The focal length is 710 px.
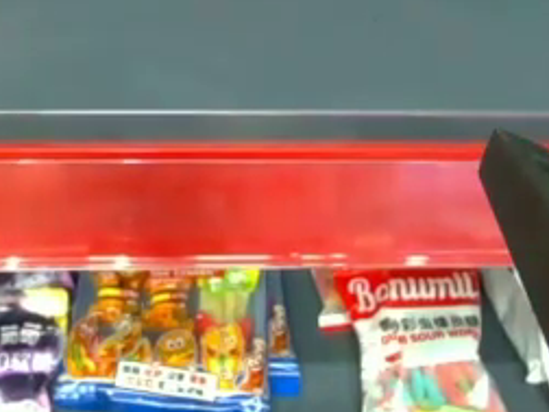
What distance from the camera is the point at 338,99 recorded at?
0.187 metres

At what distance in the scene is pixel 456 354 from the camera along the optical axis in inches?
20.42

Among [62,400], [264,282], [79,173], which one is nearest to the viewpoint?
[79,173]

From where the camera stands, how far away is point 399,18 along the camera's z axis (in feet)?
0.691

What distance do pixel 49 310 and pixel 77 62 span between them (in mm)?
351

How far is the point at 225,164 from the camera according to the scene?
177mm

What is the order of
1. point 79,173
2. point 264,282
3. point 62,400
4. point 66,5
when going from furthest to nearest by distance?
point 264,282 > point 62,400 > point 66,5 > point 79,173

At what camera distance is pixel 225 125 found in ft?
0.586

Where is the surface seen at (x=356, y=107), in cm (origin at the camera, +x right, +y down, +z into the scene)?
(2.0, -2.4, 18.5)

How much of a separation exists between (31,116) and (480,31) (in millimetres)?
126

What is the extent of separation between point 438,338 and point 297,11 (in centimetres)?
36.1

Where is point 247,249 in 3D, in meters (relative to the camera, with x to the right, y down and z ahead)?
(-0.008, 0.012, 0.191)

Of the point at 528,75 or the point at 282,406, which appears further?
the point at 282,406

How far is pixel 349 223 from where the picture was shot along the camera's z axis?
19.1 centimetres

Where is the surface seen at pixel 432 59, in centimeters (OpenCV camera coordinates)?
(4.1, -3.9, 20.1)

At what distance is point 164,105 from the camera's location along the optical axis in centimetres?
17.8

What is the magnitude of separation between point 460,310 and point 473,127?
364mm

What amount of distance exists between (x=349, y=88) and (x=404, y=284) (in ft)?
1.197

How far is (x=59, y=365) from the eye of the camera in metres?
0.473

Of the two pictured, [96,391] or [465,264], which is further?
[96,391]

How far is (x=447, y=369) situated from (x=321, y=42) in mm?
364

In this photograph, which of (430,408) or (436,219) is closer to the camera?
(436,219)

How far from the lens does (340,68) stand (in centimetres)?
19.5
